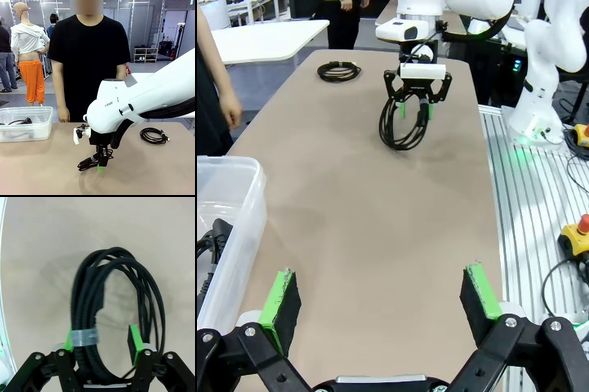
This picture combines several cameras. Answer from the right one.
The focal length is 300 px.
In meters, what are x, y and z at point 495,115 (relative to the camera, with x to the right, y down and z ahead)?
(0.391, -0.309, 1.056)

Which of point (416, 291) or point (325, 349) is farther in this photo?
point (416, 291)

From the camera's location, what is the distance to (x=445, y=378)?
34.1cm

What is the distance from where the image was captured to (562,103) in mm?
2533

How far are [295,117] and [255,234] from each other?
389 millimetres

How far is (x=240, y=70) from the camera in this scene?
109.35 inches

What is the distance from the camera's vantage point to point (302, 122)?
27.49 inches

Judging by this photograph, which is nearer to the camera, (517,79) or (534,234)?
(534,234)

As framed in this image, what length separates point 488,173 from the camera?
61.5cm

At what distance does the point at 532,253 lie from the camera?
657mm

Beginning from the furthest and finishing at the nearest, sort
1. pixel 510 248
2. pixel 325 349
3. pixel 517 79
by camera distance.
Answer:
pixel 517 79
pixel 510 248
pixel 325 349

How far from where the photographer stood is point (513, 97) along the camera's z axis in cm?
230.3

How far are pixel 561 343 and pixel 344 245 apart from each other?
0.419m

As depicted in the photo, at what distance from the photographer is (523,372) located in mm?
472

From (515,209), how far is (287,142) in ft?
1.968

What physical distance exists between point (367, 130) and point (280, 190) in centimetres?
25.6

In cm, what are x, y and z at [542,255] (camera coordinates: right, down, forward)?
(36.9, 14.3, 65.5)

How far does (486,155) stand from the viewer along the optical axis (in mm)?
655

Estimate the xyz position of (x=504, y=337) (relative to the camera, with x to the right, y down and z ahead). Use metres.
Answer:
(0.038, 0.047, 0.087)

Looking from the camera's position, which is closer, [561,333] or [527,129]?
[561,333]

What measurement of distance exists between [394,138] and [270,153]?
10.84 inches

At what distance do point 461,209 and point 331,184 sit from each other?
25.2cm

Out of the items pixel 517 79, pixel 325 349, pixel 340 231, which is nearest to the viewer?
pixel 325 349
